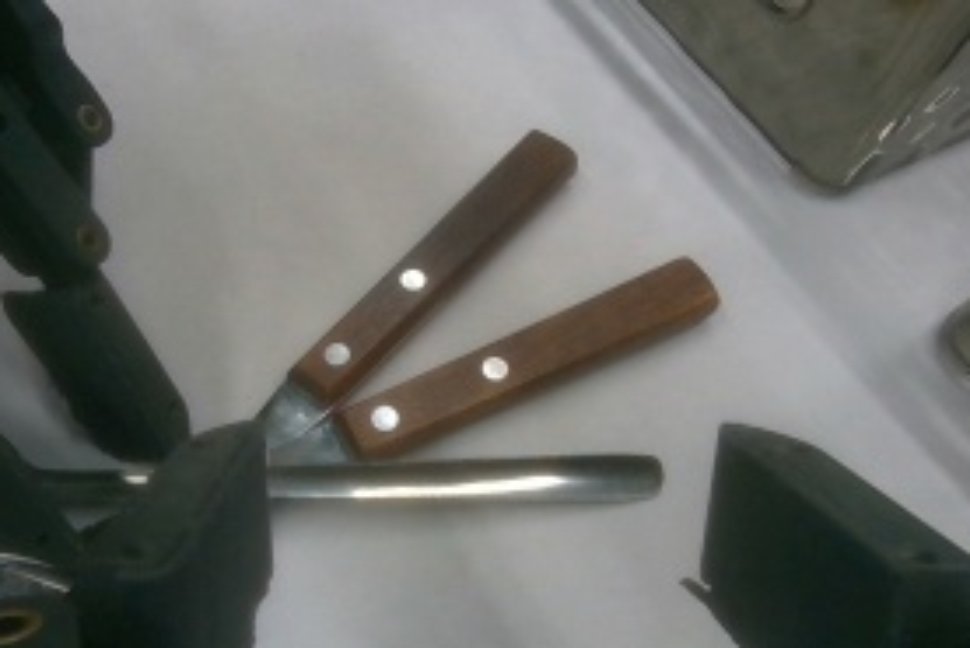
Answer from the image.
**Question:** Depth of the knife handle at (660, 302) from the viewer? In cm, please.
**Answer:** 18.1

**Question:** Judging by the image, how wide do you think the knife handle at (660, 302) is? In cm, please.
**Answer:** 1.3

